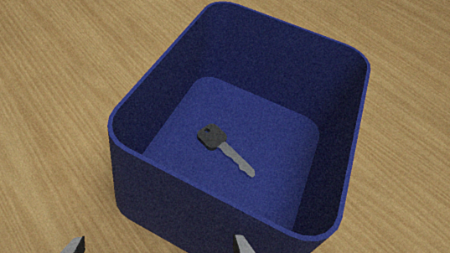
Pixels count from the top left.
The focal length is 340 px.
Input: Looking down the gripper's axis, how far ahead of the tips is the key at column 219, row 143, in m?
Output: 0.104 meters
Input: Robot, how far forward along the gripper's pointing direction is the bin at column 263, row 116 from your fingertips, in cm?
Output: 13.3 centimeters
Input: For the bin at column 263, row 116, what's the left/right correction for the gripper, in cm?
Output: 7.5 centimeters right
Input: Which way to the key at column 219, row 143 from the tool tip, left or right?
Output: Right
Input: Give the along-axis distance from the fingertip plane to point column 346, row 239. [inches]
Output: 2.5 inches
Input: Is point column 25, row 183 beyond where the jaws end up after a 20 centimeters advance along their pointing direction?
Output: No
